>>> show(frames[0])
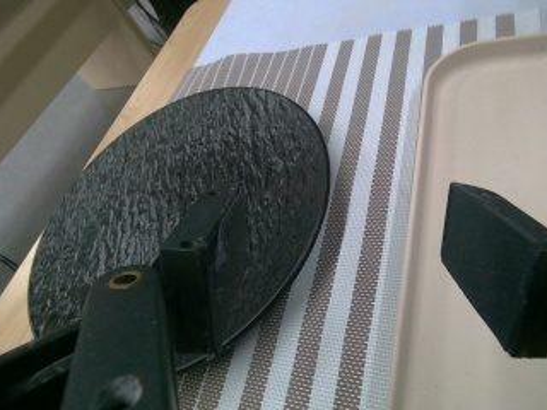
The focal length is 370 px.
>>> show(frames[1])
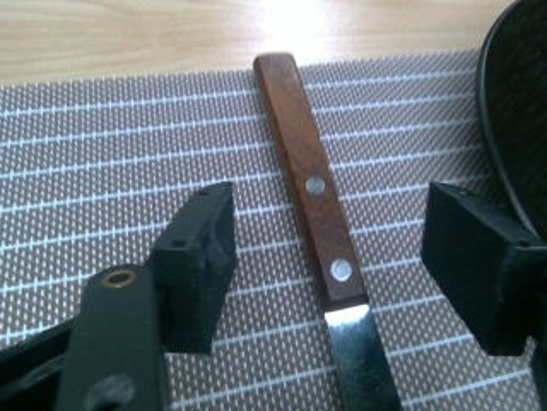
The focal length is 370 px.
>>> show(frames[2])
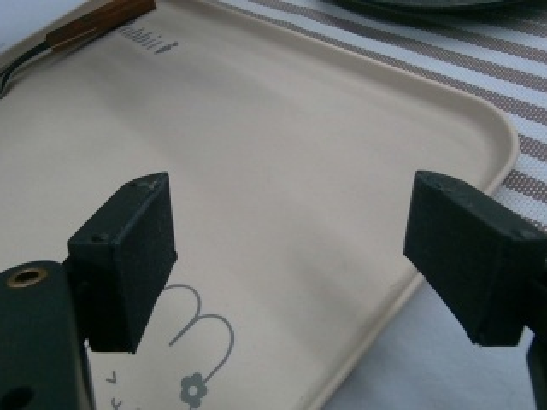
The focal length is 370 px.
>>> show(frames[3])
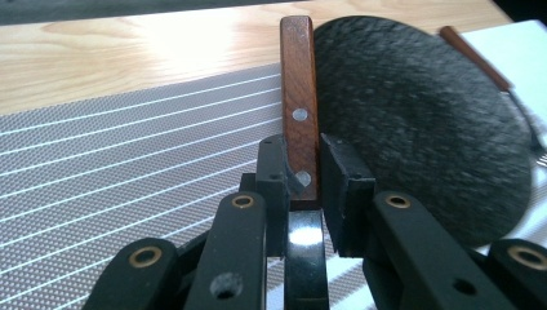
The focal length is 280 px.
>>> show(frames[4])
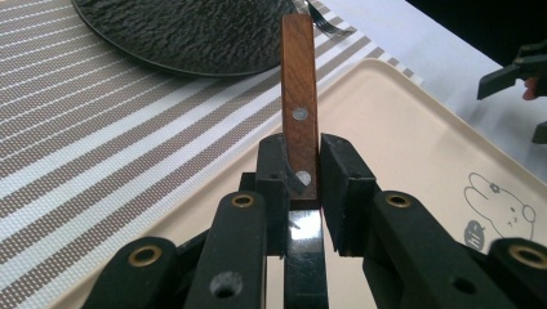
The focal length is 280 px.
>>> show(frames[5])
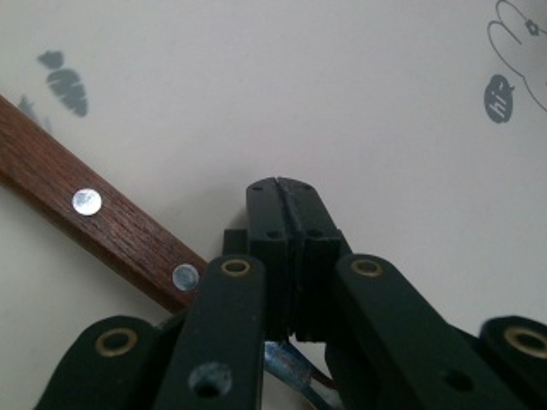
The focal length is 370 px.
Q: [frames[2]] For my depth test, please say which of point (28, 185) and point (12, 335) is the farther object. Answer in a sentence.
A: Point (28, 185) is further away.
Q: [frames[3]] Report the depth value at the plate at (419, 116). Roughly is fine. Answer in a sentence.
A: It's roughly 24 centimeters from the lens.
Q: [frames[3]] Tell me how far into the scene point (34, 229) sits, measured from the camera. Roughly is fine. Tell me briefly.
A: Close to 14 centimeters.
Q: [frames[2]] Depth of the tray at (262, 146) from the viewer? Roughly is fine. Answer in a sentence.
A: It's 21 centimeters away.
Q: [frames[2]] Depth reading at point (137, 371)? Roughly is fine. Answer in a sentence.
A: The depth is 15 centimeters.
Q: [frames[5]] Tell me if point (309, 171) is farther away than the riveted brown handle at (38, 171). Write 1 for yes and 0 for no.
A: 1
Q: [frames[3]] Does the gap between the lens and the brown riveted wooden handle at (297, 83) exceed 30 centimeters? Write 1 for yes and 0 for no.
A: 0
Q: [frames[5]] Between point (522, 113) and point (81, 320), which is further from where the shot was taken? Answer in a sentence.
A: Point (522, 113) is deeper.
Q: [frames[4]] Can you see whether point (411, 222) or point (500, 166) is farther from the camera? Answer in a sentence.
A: Point (500, 166) is the farther one.
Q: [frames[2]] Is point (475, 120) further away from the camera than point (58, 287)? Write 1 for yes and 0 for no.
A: 1
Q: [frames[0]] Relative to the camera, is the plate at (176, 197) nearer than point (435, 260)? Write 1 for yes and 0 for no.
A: 0
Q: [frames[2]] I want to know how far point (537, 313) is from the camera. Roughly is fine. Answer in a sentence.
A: The camera is 7 centimeters from point (537, 313).
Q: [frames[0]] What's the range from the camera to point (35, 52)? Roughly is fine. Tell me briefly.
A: Around 124 centimeters.
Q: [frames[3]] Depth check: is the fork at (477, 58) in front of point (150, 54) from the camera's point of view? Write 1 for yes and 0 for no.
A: 0
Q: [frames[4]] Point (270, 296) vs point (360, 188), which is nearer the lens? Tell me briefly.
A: Should be point (360, 188).
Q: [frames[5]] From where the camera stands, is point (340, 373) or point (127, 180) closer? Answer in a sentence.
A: That would be point (340, 373).
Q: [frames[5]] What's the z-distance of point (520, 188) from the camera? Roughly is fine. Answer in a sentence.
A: I'd estimate 18 centimeters.
